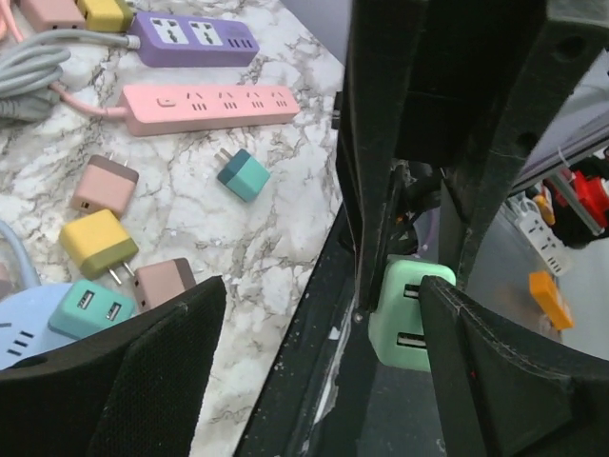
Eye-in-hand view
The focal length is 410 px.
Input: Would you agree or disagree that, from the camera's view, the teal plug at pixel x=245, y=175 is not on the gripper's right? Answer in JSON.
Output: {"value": "agree"}
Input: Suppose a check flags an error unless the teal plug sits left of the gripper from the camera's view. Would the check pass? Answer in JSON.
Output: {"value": "yes"}
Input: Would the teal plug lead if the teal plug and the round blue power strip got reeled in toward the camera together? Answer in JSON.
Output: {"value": "no"}
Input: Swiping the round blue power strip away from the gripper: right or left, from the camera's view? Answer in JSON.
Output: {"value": "left"}
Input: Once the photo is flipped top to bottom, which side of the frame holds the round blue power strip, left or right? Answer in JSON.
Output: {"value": "left"}
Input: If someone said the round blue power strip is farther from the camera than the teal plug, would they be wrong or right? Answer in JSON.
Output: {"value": "wrong"}
